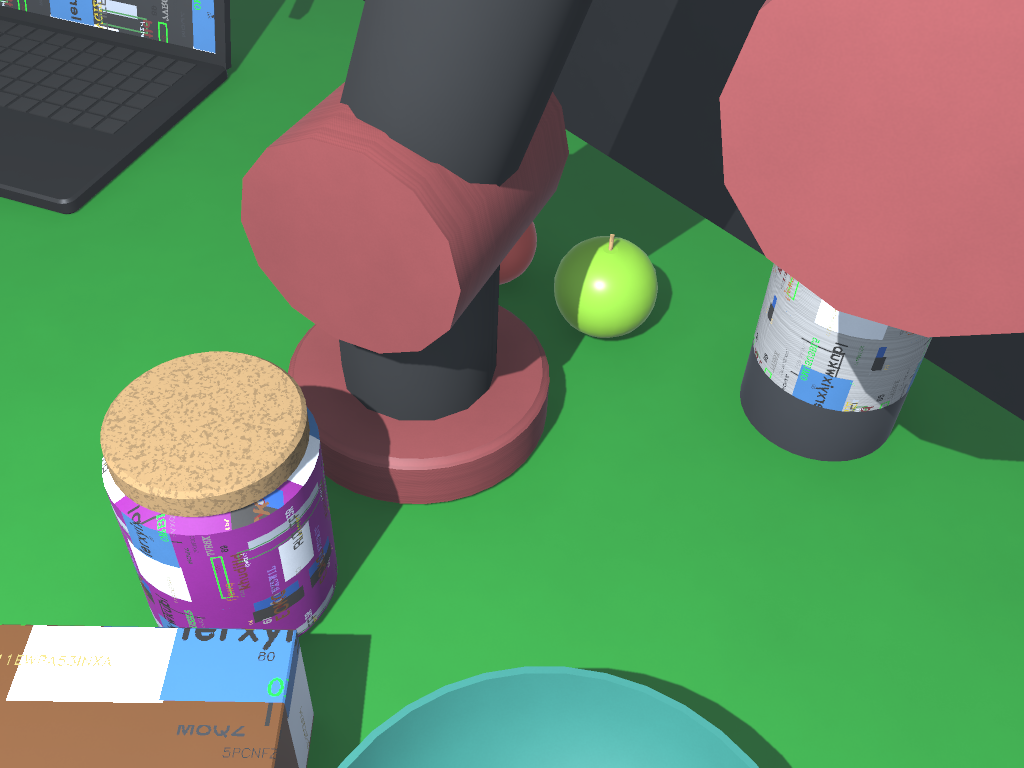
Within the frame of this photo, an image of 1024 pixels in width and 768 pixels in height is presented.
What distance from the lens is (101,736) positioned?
1.234ft

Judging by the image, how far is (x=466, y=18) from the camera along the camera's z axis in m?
0.37

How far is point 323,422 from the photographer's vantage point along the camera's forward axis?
538 mm

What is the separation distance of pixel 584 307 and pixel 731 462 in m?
0.12

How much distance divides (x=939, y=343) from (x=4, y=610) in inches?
22.52

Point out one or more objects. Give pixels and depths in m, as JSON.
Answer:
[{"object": "jar", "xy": [221, 494], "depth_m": 0.399}]

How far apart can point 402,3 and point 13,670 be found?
28.7 cm

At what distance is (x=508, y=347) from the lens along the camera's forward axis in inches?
22.94

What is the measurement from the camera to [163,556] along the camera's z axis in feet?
1.38

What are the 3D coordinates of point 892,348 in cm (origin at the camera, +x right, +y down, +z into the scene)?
(18.9, -1.8, 51.9)

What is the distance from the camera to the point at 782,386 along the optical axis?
559 mm

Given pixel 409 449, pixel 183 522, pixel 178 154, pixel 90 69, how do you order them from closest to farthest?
pixel 183 522 → pixel 409 449 → pixel 178 154 → pixel 90 69

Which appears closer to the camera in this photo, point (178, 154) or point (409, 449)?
point (409, 449)

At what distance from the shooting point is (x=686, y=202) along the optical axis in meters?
0.82

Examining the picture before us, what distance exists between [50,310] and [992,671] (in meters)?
0.56

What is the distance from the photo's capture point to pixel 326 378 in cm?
56.0

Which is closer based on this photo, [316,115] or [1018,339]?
[316,115]

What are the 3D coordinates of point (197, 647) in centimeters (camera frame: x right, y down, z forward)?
(-12.1, 10.1, 40.3)
